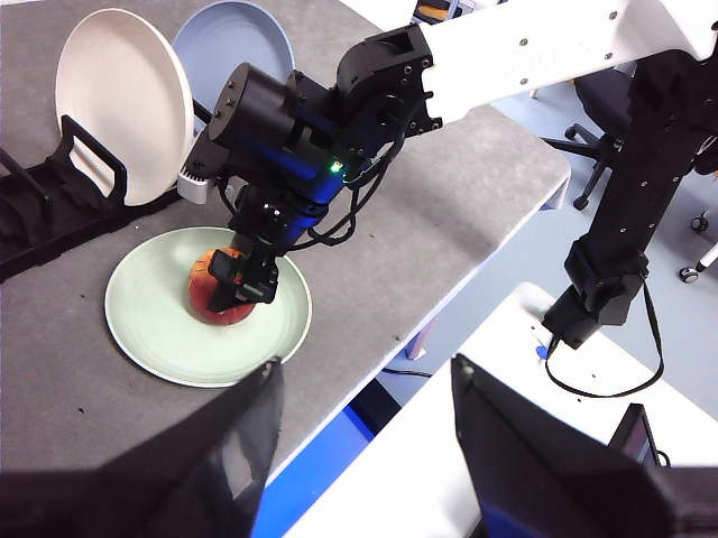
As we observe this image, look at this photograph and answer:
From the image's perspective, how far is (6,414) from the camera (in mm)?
420

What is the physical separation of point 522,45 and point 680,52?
0.128 metres

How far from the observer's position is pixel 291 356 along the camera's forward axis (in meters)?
0.532

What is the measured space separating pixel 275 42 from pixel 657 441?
2.137 ft

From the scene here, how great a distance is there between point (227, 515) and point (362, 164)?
0.330 m

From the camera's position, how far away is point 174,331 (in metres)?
0.506

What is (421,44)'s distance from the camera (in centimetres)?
33.7

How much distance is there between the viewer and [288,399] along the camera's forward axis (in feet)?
1.649

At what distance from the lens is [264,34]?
0.617m

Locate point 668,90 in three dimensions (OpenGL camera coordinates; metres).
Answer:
(0.235, 0.140, -0.400)

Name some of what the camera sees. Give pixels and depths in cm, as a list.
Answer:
- rack [44, 213]: 52.4 cm
- blue plate [242, 44]: 63.2 cm
- cream-white plate [123, 101]: 56.0 cm

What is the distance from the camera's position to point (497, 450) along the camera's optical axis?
99 mm

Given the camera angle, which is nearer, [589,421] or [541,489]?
[541,489]

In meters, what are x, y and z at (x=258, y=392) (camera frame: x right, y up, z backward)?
(-0.023, -0.026, -0.107)

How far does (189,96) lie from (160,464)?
477 mm

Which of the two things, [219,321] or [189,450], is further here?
[219,321]

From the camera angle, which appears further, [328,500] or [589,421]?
[589,421]

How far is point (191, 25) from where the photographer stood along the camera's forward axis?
2.058 ft
